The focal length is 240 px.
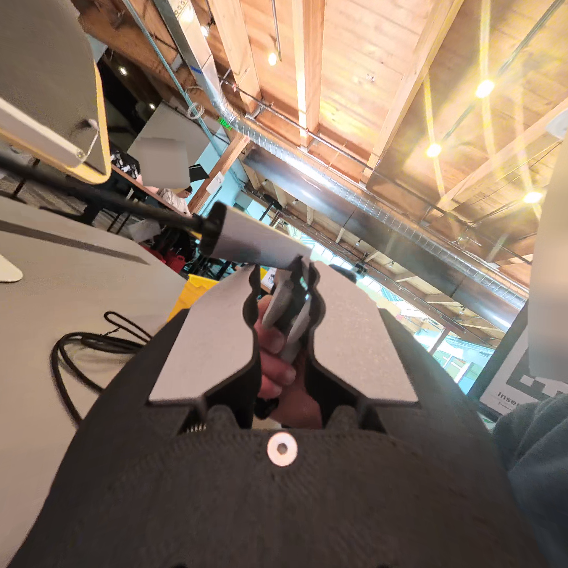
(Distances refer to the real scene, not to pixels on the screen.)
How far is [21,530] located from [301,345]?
0.206 m

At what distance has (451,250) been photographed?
11.990ft

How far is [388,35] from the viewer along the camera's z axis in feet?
7.734

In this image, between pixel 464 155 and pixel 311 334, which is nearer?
pixel 311 334

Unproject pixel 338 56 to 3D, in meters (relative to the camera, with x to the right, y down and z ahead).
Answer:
(0.653, -2.718, 2.849)

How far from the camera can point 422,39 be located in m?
1.894

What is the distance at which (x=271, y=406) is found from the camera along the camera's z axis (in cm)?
22.9

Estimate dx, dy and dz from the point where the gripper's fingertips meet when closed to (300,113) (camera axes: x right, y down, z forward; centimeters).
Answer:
(24.5, -253.6, 341.5)

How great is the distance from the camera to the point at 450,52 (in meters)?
2.193

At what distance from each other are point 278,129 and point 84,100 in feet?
15.961

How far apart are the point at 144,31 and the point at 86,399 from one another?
575.8cm

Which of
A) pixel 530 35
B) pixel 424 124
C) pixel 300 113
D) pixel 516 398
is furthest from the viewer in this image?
pixel 300 113

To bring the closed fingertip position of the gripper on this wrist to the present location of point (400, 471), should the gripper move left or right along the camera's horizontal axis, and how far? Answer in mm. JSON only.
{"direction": "right", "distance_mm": 22}

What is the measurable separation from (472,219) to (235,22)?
4.324 m

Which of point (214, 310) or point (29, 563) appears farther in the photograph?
point (214, 310)

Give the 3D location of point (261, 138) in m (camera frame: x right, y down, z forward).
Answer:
(-0.388, -2.528, 4.135)

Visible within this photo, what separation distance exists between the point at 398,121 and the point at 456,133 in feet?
2.200

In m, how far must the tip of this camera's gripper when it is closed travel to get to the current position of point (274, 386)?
0.129

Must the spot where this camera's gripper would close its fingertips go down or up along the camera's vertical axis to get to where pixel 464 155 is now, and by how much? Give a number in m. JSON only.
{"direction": "up", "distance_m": 1.581}

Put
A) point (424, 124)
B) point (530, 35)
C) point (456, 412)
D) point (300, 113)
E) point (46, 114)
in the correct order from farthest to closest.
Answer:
point (300, 113) > point (424, 124) > point (530, 35) > point (46, 114) > point (456, 412)

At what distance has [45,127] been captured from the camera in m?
0.259

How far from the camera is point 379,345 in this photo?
3.01 inches

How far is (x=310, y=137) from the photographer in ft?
13.564

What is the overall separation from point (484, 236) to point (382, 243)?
144.1 cm

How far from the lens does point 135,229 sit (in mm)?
3416

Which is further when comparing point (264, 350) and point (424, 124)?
point (424, 124)

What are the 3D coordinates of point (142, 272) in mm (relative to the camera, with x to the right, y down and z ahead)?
(-372, -31, 627)
